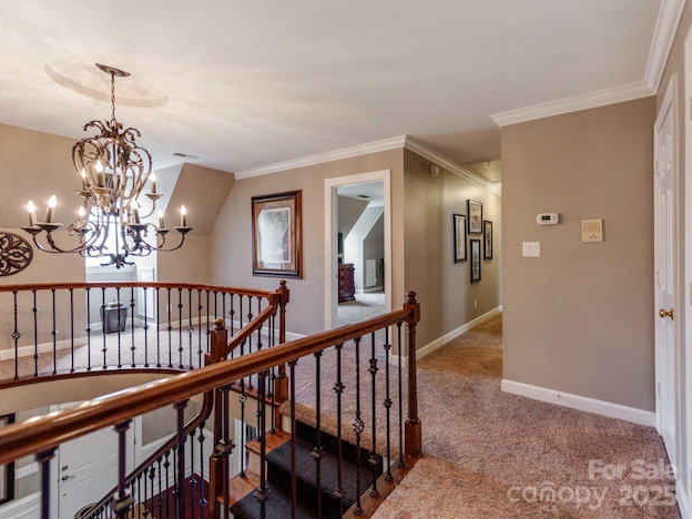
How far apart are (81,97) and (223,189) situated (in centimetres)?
263

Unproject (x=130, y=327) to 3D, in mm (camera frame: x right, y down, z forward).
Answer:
(-3297, 1039, 5442)

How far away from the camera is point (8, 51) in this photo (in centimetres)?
209

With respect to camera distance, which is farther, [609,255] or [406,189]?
[406,189]

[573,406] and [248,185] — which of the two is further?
[248,185]

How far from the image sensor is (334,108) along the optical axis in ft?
9.43

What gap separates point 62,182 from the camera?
13.1 feet

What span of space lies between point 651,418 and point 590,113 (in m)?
2.23

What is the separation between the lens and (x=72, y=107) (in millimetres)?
2943

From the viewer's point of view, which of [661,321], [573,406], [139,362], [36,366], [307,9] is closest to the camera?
[307,9]

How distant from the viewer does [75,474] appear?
4736mm

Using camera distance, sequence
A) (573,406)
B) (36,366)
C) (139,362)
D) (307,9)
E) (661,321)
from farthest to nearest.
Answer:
(139,362) > (36,366) > (573,406) > (661,321) > (307,9)

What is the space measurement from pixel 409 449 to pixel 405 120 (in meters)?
2.60

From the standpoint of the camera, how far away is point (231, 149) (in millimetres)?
4074

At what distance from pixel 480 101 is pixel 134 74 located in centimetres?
249

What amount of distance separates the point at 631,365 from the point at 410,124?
258 cm

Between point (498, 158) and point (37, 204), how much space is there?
525cm

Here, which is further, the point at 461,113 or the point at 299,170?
the point at 299,170

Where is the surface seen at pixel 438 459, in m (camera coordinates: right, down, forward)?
(0.54, 1.18, 2.09)

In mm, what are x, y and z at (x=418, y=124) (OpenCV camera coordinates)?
(672, -1249, 3271)

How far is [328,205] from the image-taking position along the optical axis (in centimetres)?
426

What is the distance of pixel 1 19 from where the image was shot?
1808 mm

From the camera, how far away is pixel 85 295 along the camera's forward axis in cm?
440
